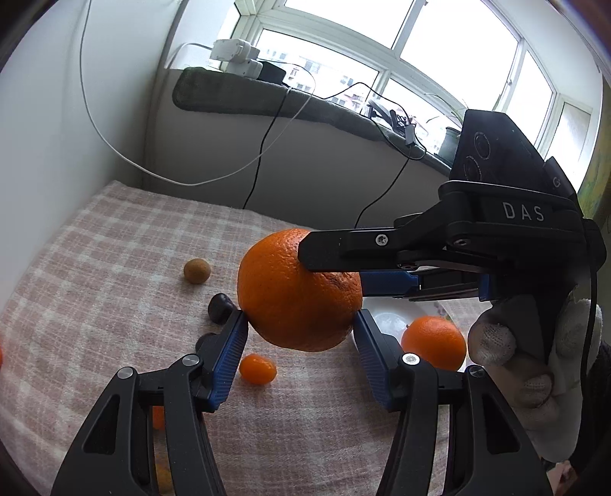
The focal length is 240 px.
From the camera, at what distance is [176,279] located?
21.0cm

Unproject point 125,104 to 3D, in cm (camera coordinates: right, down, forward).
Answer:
(-28.4, -24.2, 24.1)

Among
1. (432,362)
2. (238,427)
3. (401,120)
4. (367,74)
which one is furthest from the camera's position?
(367,74)

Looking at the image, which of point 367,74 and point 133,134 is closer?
point 133,134

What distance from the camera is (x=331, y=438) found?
14.2cm

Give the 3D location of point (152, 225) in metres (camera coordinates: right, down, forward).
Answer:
(-0.186, -0.035, 0.250)

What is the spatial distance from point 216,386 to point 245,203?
1.397 ft

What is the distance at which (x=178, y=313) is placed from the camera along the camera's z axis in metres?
0.184

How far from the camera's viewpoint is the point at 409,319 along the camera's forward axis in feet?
0.903

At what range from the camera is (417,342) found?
7.79 inches

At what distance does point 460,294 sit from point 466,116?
0.392 ft

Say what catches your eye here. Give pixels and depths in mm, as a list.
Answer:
- brown longan (197, 271): 210 mm
- large orange (298, 290): 105 mm
- small kumquat (258, 368): 156 mm
- wall (305, 165): 426 mm

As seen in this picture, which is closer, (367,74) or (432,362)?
(432,362)

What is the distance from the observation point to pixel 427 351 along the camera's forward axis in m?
0.187

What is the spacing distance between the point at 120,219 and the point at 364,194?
44.7cm

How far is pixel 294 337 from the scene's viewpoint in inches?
4.26

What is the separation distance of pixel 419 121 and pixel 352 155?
1.021m

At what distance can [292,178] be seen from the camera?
43.8 centimetres
